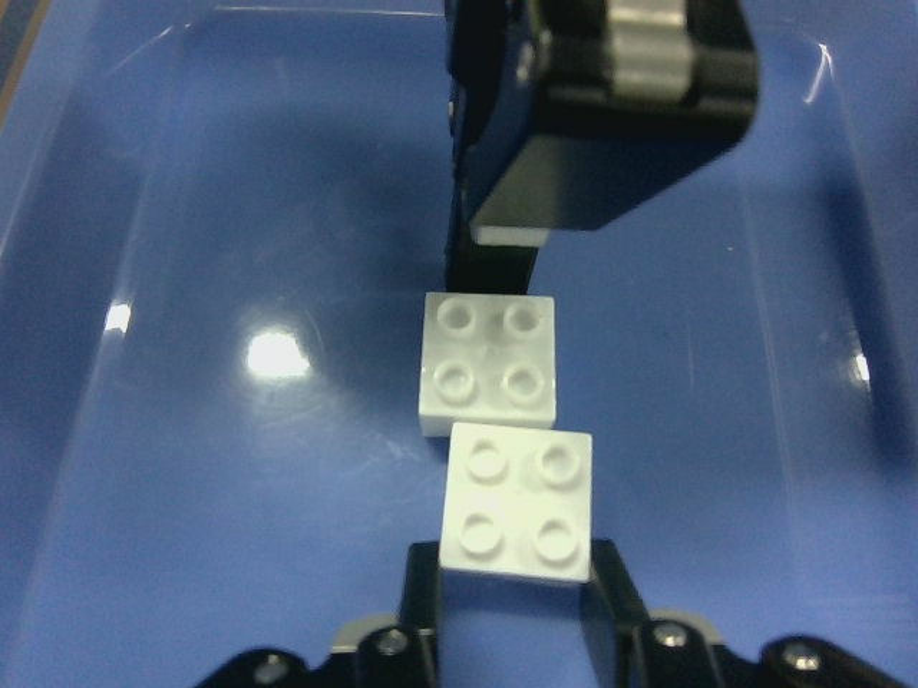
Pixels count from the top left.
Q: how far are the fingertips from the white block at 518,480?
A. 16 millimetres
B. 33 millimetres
B.
